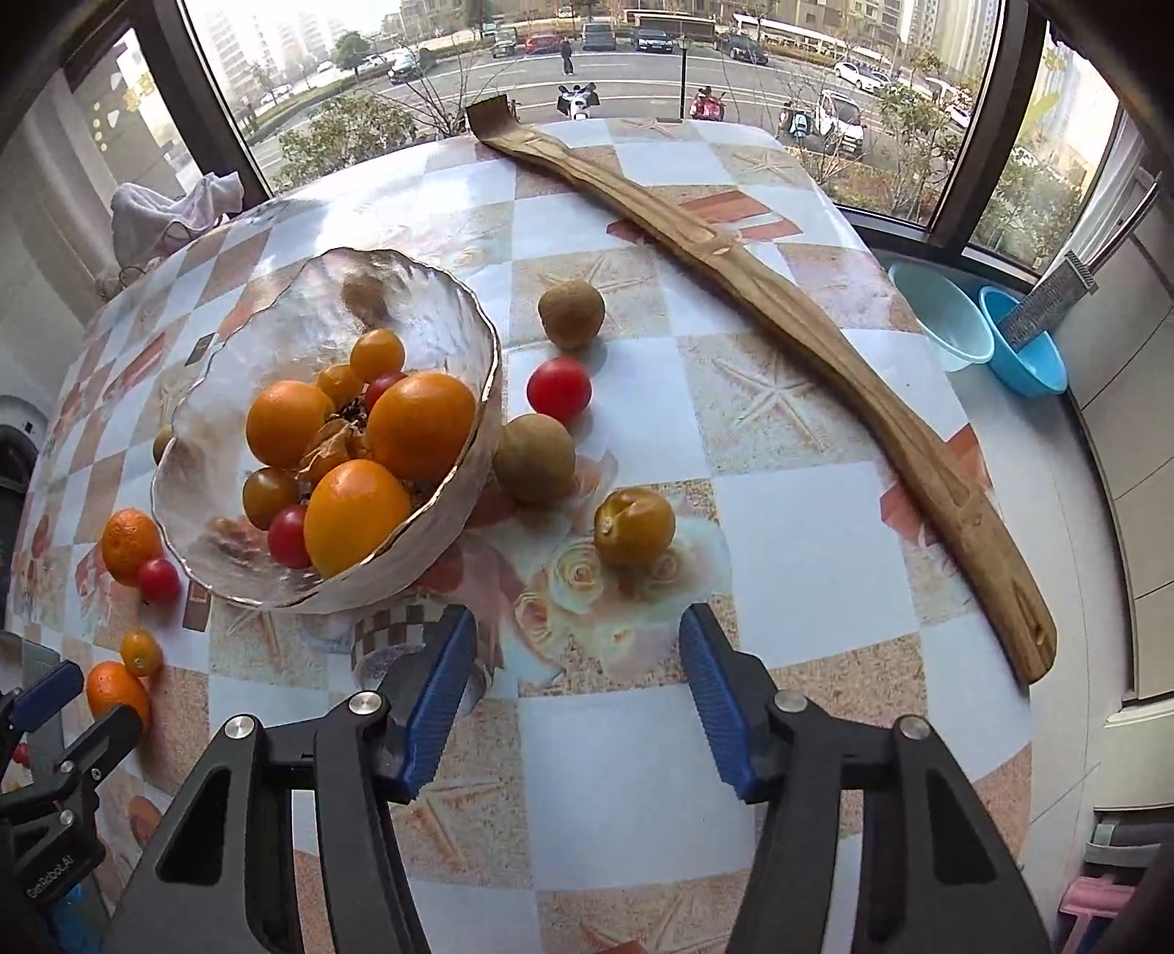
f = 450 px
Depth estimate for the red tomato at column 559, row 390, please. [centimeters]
14.3 centimeters
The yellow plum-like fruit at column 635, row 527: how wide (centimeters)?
2.2 centimeters
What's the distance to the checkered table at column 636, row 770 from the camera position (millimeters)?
110 millimeters
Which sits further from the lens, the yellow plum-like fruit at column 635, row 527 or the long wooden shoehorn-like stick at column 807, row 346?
the long wooden shoehorn-like stick
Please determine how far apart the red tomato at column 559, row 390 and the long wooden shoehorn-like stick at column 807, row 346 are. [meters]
0.093 meters
